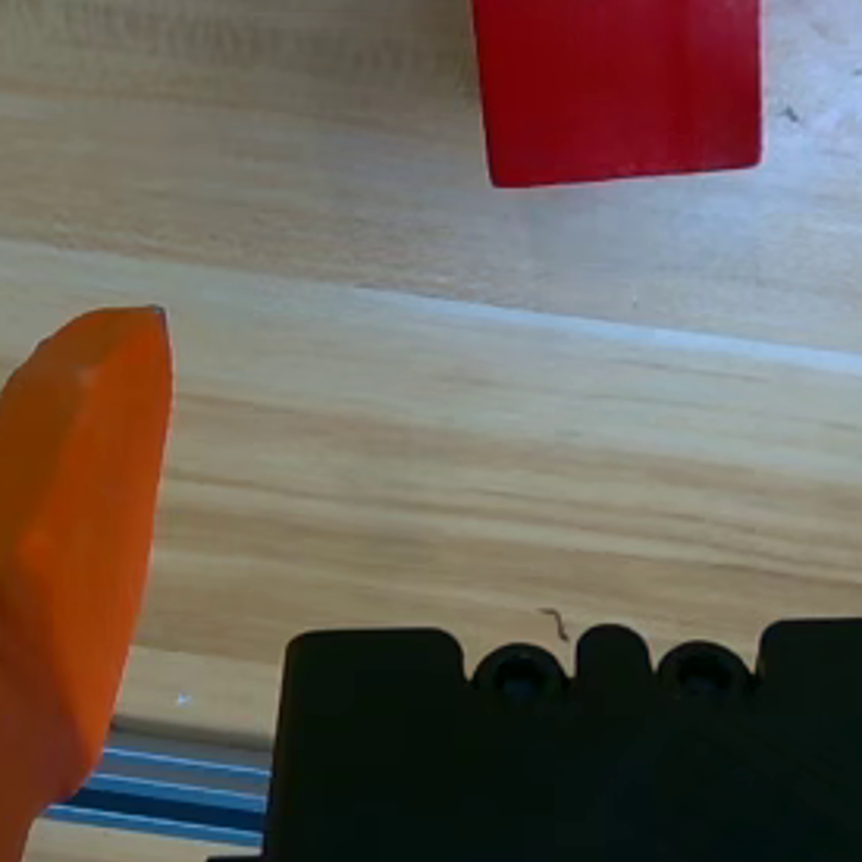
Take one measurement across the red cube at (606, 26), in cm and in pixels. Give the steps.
Actual size ≈ 4.0 cm
Edges: (475, 37), (760, 14)
Size in the image = sqrt((760 - 475)^2 + (37 - 14)^2) = 286 px
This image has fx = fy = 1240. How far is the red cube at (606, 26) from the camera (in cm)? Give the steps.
Distance = focal length * actual size / size in the image = 1240 * 4.0 / 286 = 17.3 cm
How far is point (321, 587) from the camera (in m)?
0.260
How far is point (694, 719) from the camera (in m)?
0.070
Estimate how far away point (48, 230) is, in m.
0.231
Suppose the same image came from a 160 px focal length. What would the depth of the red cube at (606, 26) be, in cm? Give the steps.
Distance = focal length * actual size / size in the image = 160 * 4.0 / 286 = 2.2 cm
